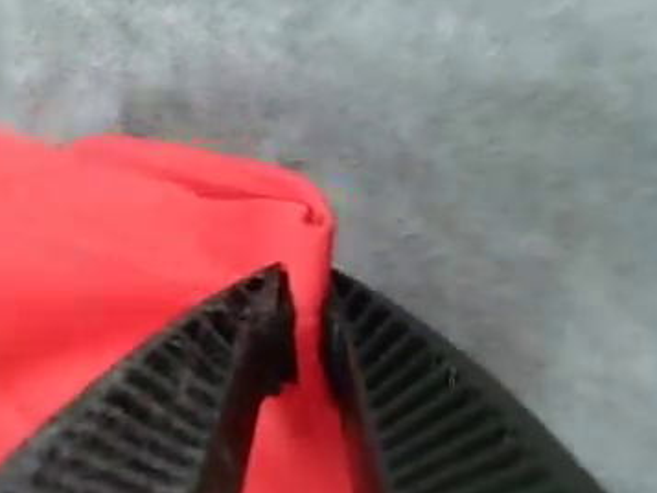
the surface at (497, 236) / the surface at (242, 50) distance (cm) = 7.7
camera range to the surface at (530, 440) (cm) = 9.5
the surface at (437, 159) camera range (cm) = 19.7
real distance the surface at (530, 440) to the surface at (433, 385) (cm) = 1.5
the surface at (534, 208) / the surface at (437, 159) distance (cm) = 2.6
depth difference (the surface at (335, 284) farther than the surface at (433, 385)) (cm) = 3.0
